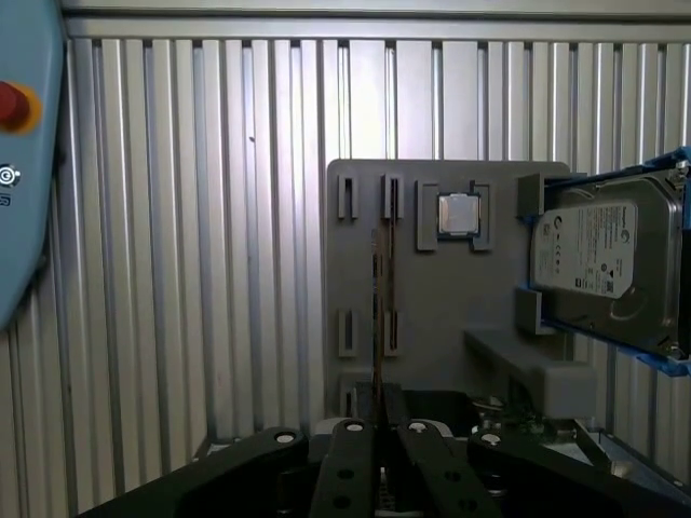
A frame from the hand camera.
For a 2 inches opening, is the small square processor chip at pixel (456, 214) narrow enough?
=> Yep.
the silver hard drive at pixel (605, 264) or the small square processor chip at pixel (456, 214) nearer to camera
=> silver hard drive
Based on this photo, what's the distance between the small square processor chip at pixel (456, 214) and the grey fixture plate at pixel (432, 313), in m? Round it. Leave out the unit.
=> 0.08
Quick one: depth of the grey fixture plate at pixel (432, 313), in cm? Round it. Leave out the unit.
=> 36
